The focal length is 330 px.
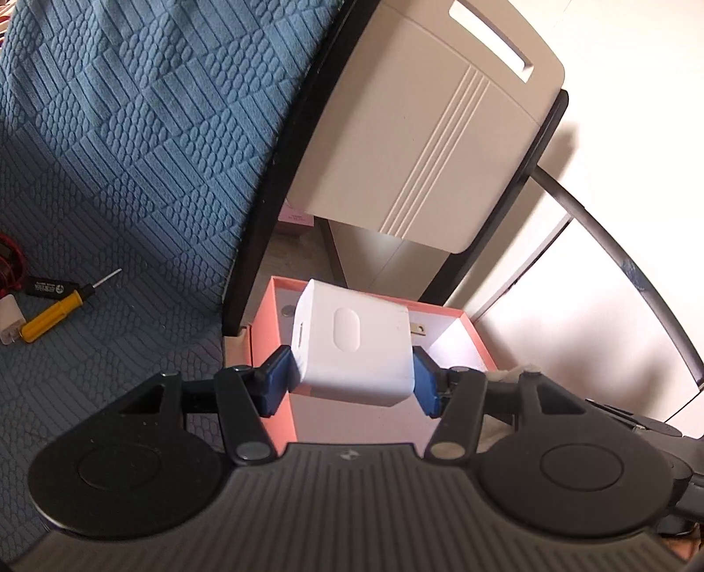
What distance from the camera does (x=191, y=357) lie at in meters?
0.341

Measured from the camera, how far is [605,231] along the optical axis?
40.1 centimetres

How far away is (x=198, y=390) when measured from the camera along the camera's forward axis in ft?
0.295

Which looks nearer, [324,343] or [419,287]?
[324,343]

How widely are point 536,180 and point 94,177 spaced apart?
0.668 meters

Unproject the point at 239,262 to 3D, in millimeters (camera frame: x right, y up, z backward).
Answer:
(-126, 15, -360)

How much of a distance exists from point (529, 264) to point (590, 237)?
0.125m

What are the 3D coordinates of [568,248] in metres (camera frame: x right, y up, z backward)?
(0.355, 0.045, -0.453)

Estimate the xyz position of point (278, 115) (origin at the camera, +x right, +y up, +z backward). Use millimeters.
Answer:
(-67, 149, -275)

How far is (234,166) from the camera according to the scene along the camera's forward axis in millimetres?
296

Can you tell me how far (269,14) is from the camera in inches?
8.54

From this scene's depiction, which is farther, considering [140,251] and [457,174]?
[457,174]

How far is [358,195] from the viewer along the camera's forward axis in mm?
358

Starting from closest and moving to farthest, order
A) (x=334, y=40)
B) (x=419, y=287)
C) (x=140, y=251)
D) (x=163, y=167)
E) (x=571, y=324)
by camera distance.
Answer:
(x=334, y=40)
(x=163, y=167)
(x=140, y=251)
(x=571, y=324)
(x=419, y=287)

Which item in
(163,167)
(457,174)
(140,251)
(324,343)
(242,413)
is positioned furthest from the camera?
(457,174)

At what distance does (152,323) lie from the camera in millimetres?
346

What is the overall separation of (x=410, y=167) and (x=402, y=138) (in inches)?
1.50

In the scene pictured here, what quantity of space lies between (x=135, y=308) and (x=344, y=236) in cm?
93.7

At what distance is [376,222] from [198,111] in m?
0.237

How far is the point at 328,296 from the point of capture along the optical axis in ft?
0.451

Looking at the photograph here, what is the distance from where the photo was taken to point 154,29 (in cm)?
18.9

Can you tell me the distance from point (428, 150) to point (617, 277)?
344 millimetres

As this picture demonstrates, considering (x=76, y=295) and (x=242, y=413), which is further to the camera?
(x=76, y=295)
